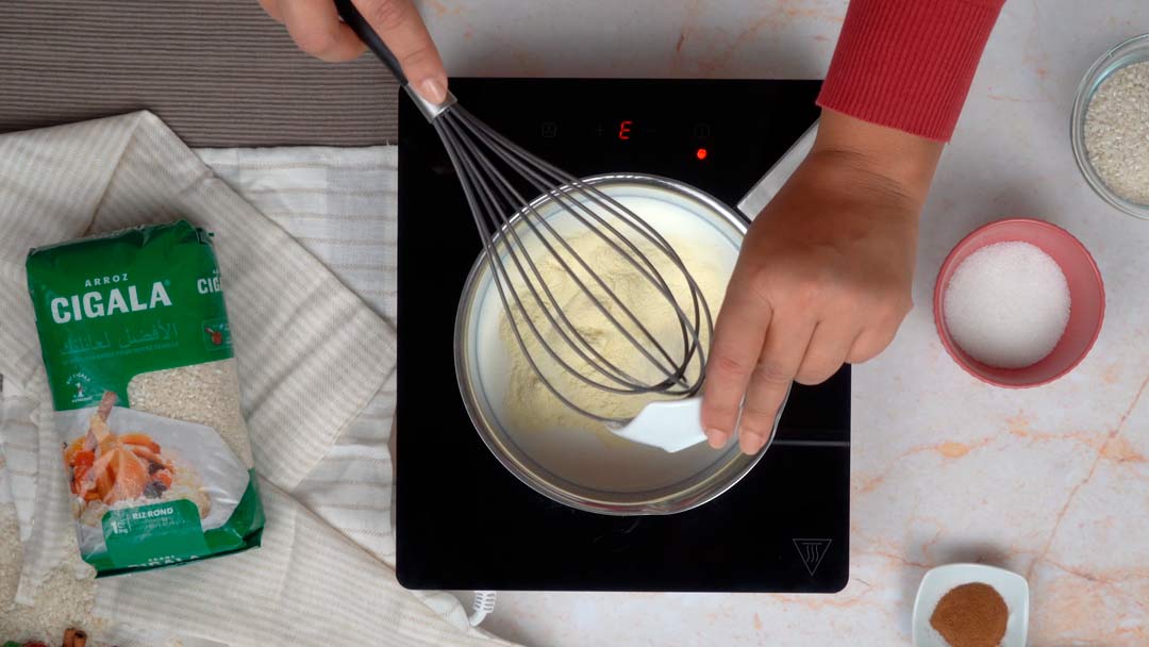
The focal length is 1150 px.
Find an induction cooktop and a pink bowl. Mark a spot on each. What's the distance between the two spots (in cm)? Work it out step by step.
Induction cooktop: at (440, 430), depth ≈ 64.7 cm
Pink bowl: at (1078, 300), depth ≈ 64.5 cm
Difference across the image ≈ 36.5 cm
Depth difference = 64.7 - 64.5 = 0.2 cm
Total distance = sqrt(difference across the image^2 + depth difference^2) = sqrt(36.5^2 + 0.2^2) = 36.5 cm
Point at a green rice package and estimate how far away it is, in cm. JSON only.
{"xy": [147, 397], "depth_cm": 67.5}
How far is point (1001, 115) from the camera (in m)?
0.676
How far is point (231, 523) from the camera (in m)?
0.676
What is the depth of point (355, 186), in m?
0.702
